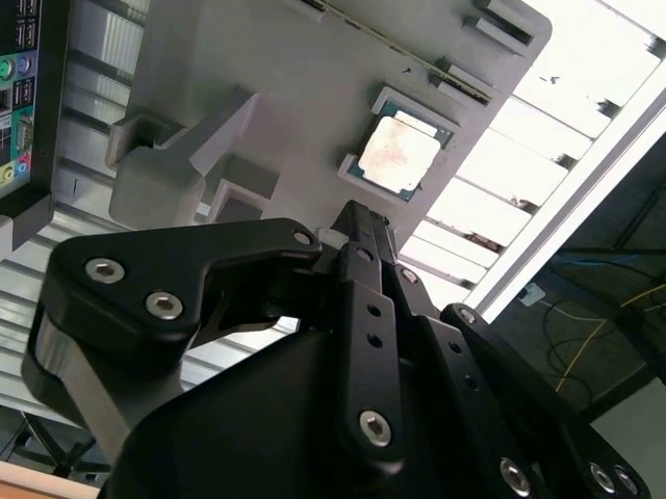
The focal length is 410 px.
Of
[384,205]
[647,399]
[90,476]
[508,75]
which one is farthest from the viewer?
[90,476]

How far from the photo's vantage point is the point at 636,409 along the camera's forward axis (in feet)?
4.99

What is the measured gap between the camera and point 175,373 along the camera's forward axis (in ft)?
0.24

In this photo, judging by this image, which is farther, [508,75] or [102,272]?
[508,75]

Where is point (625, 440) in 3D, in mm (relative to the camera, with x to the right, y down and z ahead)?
(1095, 722, 1515)

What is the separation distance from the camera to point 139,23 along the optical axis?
0.820 ft

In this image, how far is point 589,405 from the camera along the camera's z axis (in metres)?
1.63

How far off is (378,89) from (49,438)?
2.16m

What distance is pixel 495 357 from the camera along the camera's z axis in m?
0.11

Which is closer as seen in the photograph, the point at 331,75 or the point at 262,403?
the point at 262,403

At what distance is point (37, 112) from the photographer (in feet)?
0.86

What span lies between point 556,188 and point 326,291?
0.821ft

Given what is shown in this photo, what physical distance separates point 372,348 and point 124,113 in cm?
26.7

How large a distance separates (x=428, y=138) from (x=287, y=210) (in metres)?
0.11

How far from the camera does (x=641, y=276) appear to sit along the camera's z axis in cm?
124.8

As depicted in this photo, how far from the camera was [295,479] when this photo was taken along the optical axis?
5.9 centimetres

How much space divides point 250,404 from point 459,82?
0.721 ft

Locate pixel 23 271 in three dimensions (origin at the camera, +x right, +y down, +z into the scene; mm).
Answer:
(-270, 22, 357)

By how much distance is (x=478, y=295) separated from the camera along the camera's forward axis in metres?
0.35

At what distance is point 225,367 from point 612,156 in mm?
375

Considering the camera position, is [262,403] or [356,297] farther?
[356,297]

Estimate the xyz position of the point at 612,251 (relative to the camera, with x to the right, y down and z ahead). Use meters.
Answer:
(0.788, 0.013, 1.144)

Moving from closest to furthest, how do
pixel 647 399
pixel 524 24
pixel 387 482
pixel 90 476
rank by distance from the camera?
pixel 387 482 → pixel 524 24 → pixel 647 399 → pixel 90 476
